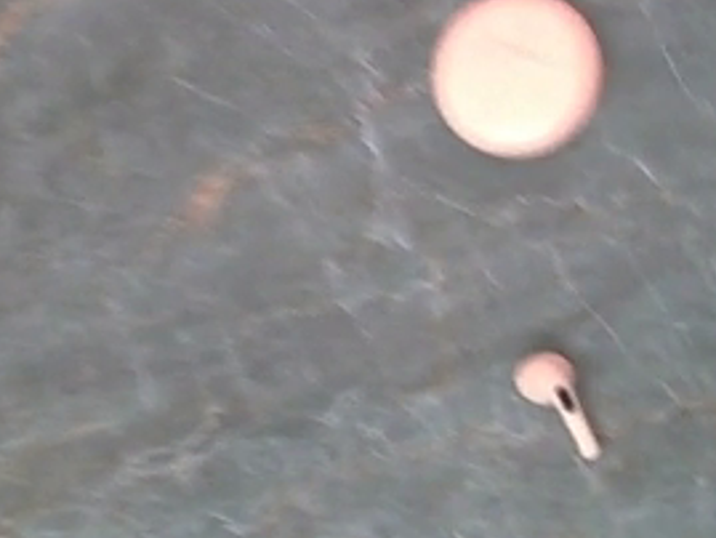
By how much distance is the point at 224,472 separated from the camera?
0.348m

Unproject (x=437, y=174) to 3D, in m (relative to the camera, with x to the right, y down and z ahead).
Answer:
(0.025, -0.030, 0.331)

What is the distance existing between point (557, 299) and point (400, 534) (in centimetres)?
8.7

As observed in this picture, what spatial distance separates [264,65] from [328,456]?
13.2cm

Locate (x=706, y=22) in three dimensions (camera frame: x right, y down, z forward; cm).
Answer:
(10.1, -7.2, 30.9)

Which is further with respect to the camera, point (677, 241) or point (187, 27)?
point (187, 27)

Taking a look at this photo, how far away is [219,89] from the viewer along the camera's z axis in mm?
356

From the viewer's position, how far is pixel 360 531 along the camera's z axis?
1.092 ft

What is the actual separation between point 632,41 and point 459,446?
13.3cm

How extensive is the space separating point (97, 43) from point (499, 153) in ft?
0.516

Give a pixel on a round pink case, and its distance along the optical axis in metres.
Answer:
(517,73), 0.305 metres

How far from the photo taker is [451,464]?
325 mm

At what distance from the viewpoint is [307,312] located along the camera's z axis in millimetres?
342

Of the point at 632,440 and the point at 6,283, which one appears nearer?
the point at 632,440

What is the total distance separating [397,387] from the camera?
33.2 centimetres

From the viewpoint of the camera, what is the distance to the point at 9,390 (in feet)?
1.234

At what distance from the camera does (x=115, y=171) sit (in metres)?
0.367

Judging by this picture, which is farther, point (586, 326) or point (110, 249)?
point (110, 249)
